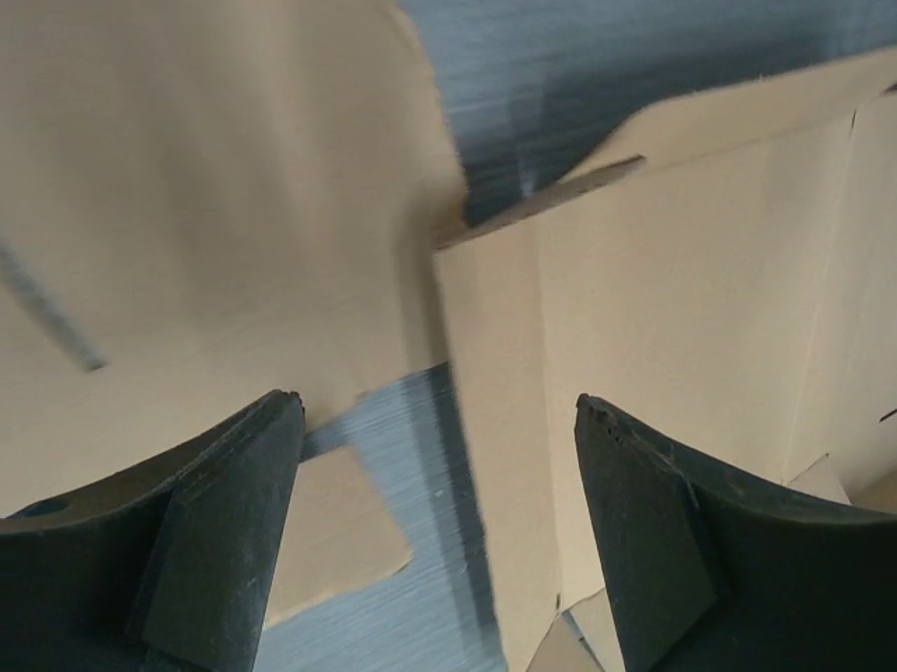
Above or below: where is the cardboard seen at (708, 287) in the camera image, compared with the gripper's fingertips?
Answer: Above
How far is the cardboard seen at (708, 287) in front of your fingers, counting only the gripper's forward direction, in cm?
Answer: 11.5 cm
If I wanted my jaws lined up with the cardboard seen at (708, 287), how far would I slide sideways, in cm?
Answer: Right 13.6 cm
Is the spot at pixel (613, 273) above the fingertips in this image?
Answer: Yes
